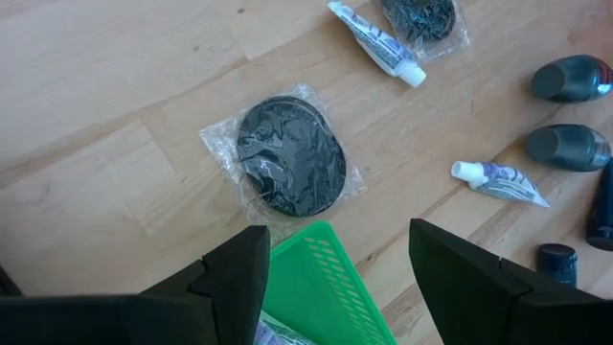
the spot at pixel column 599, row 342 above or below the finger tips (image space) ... Below
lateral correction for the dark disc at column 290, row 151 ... Left
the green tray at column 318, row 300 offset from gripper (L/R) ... Left by 0.3 cm
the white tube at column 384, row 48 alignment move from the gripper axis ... Right by 5.1 cm, up by 6.7 cm
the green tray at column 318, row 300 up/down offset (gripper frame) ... Down by 12.6 cm
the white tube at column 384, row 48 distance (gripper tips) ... 19.6 cm
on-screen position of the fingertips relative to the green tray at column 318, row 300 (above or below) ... Above
